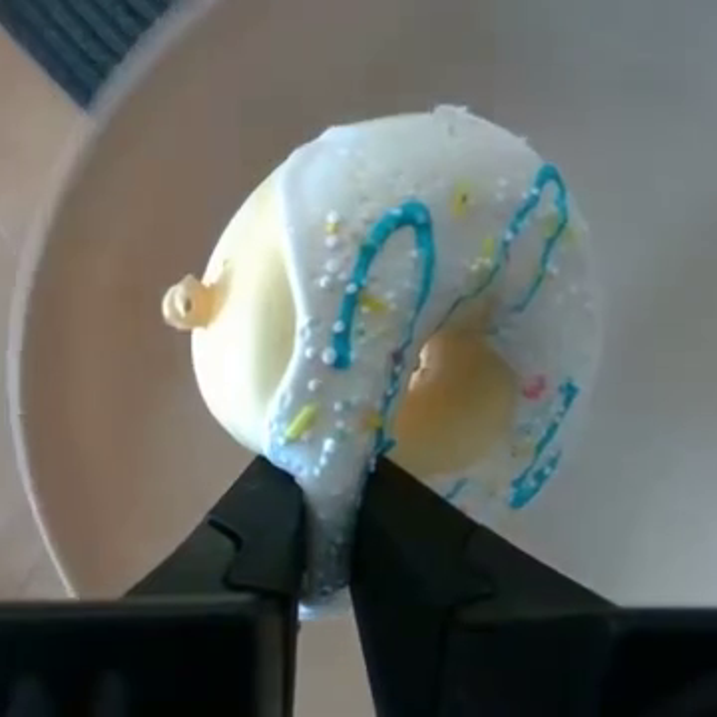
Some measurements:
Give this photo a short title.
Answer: Gripping a decorated donut
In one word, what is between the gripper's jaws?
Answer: Donut
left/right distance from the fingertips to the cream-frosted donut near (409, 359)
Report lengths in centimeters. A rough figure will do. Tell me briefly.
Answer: 1 centimetre right.
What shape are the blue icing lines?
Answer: The blue icing lines curve into narrow loops, like a squiggle.
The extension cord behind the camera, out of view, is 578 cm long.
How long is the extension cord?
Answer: 578 cm
